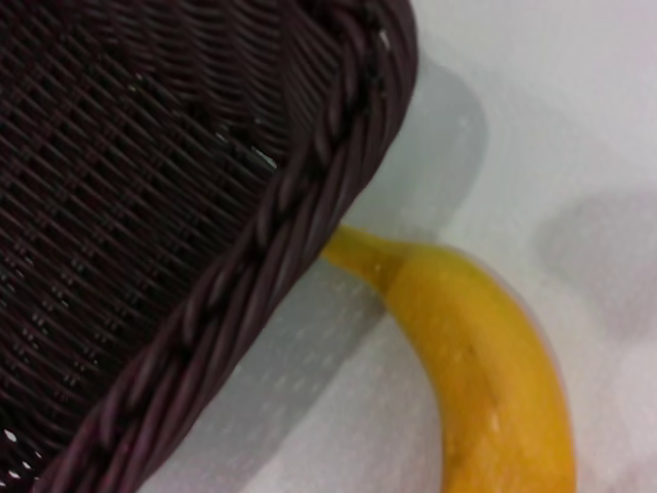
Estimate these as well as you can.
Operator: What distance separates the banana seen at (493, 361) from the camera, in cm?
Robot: approximately 17.2 cm
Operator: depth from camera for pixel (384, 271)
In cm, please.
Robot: approximately 20.3 cm
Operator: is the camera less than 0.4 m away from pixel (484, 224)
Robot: yes
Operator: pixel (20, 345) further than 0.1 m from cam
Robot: yes
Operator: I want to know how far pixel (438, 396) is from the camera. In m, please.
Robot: approximately 0.182 m
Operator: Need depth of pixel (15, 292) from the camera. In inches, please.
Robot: approximately 8.7 in
